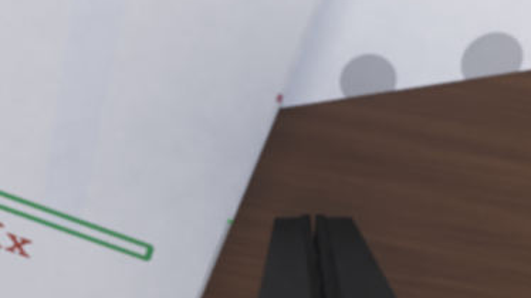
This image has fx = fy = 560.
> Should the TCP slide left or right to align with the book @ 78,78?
left
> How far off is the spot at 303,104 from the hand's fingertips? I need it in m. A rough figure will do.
~0.03 metres
